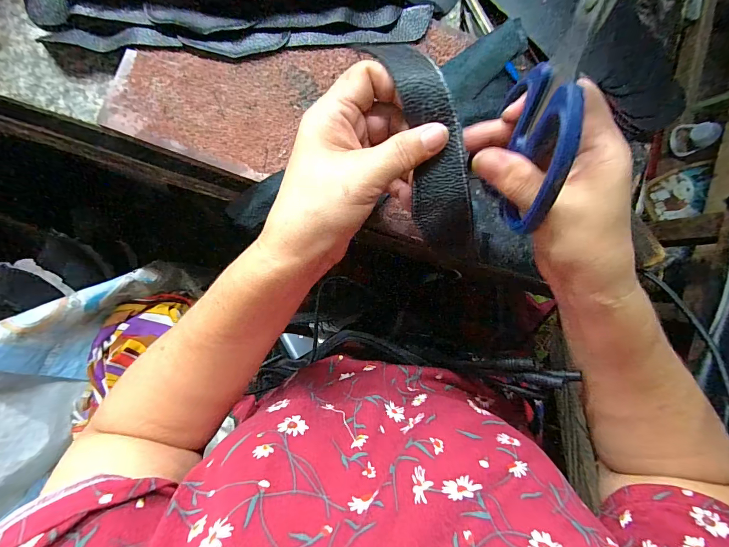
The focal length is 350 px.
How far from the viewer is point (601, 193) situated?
0.190 meters

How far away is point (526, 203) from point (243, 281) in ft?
0.552

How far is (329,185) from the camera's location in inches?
7.39

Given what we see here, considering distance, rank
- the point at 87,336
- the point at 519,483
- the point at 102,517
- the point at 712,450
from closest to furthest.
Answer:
the point at 102,517 → the point at 519,483 → the point at 712,450 → the point at 87,336

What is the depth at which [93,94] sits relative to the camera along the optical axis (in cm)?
28.8

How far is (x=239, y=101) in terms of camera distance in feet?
0.910

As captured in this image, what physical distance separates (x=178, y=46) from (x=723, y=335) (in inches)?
28.50

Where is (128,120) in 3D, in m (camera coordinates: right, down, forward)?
(-0.179, -0.116, 0.267)

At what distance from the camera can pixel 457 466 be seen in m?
0.224

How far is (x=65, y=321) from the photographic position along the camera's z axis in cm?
39.2

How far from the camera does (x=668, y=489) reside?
0.235 meters

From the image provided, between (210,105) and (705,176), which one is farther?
(705,176)

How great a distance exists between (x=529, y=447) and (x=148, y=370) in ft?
0.890

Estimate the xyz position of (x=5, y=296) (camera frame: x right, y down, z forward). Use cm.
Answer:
(-40.6, 2.6, 39.8)

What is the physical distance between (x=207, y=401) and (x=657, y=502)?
308 mm

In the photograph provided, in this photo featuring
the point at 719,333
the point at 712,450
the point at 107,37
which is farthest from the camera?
the point at 719,333

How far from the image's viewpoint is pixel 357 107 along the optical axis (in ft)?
0.650

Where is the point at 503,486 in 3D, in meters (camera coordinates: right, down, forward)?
(0.082, 0.126, 0.208)

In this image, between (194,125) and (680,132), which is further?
(680,132)

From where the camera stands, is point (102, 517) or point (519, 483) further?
point (519, 483)

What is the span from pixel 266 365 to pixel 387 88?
0.320 meters

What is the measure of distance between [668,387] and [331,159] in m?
0.265

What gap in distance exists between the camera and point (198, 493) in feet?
0.669
